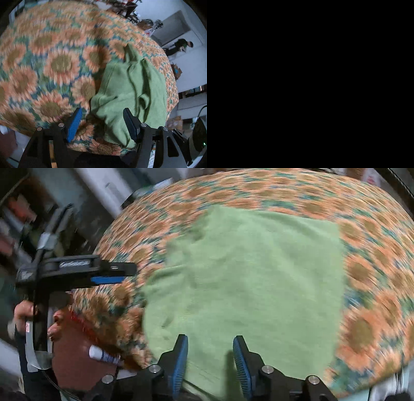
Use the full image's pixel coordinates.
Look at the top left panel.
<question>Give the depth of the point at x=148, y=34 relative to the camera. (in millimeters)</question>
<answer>2018 mm</answer>
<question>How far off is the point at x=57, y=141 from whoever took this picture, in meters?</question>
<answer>0.050 m</answer>
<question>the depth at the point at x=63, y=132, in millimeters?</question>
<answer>66 mm</answer>
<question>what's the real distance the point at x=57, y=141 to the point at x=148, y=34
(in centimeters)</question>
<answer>323.1 cm</answer>
